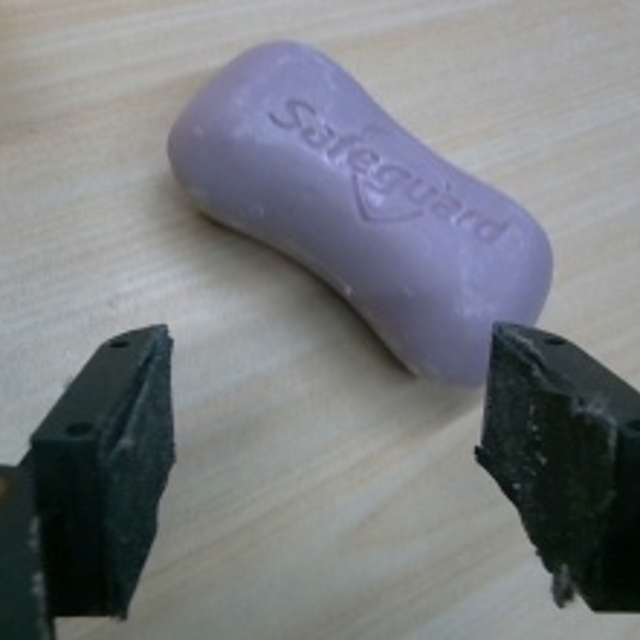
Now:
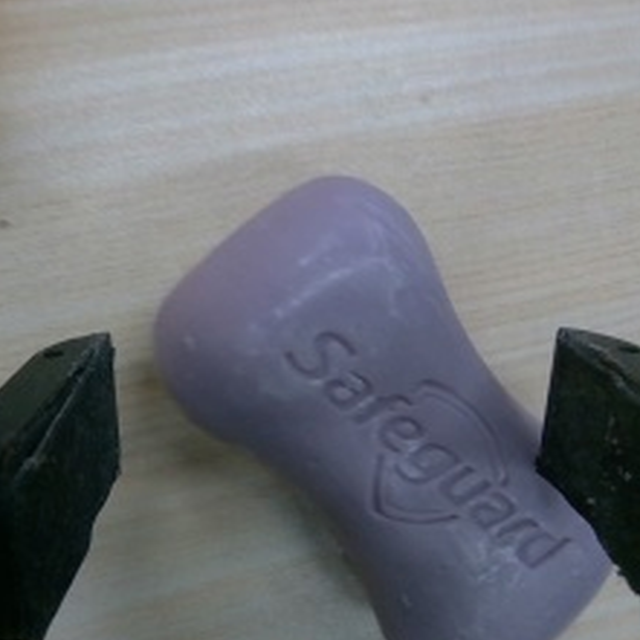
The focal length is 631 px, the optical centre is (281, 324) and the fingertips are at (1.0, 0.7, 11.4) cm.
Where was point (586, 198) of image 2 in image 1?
[447, 77]
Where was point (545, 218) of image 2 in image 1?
[422, 91]
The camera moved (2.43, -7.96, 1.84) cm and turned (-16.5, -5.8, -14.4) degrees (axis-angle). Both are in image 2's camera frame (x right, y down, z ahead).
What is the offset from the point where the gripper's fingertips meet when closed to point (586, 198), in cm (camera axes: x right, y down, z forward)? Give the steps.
Match in image 1: (447, 77)
Lens distortion: small
With the camera's turn undone = (447, 77) rotated by (16.5, 5.8, 14.4) degrees = (648, -108)
Shift in y = -108 − 198 = -306 px
Pixels from centre = -108 − 324 = -432 px
Depth = (focal length × move down − pixels from centre × move ahead) ÷ shift = (631 × (-7.96) − (-432) × 1.84) ÷ (-306) = (-5022.76 − (-794.88)) ÷ (-306) = -4227.88 ÷ (-306) = 13.8 cm
Right of the camera = (x − centre x) × depth ÷ focal length = (586 − 281) × 13.8 ÷ 631 = 6.7 cm
Down from the camera = (y − centre y) × depth ÷ focal length = (198 − 324) × 13.8 ÷ 631 = -2.8 cm
Offset = (right, down, depth) − fingertips = (6.7, -2.8, 13.8) − (1.0, 0.7, 11.4) = (5.7, -3.5, 2.4) cm
If I closed now, would that point be between the fingertips? no
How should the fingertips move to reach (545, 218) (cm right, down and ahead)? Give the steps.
Match in image 1: (422, 91)
Lens distortion: small
With the camera's turn undone = (422, 91) rotated by (16.5, 5.8, 14.4) degrees = (611, -95)
Shift in y = -95 − 218 = -313 px
Pixels from centre = -95 − 324 = -419 px
Depth = (focal length × move down − pixels from centre × move ahead) ÷ shift = (631 × (-7.96) − (-419) × 1.84) ÷ (-313) = (-5022.76 − (-770.96)) ÷ (-313) = -4251.8 ÷ (-313) = 13.6 cm
Right of the camera = (x − centre x) × depth ÷ focal length = (545 − 281) × 13.6 ÷ 631 = 5.7 cm
Down from the camera = (y − centre y) × depth ÷ focal length = (218 − 324) × 13.6 ÷ 631 = -2.3 cm
Offset = (right, down, depth) − fingertips = (5.7, -2.3, 13.6) − (1.0, 0.7, 11.4) = (4.7, -3.0, 2.2) cm
If I closed now, would that point be between the fingertips? no
